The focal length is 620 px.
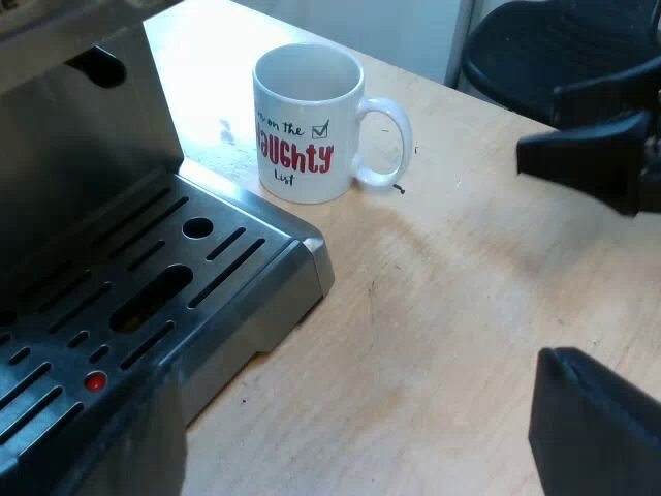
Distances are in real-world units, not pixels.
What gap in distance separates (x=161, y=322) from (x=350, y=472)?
0.13 metres

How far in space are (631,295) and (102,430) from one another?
43.3 centimetres

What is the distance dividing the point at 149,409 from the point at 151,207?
12.50 inches

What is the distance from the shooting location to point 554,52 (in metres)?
1.07

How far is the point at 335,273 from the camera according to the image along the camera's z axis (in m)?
0.45

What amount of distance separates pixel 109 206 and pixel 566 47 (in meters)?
0.93

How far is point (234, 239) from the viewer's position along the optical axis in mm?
390

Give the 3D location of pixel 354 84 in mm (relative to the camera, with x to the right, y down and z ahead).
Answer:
(12, -132, 461)

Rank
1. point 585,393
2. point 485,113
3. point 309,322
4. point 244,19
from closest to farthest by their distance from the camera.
point 585,393
point 309,322
point 485,113
point 244,19

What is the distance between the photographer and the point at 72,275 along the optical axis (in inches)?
14.05

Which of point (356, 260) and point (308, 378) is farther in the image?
point (356, 260)

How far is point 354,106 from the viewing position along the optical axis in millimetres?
439

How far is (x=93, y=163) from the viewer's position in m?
0.37

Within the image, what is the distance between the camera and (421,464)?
353mm

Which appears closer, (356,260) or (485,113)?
(356,260)

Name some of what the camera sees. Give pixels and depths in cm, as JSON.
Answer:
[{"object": "espresso machine", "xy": [83, 134], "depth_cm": 35.3}]

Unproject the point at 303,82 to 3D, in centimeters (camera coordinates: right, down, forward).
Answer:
(-2.8, -14.1, 48.8)

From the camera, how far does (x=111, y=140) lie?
373 millimetres
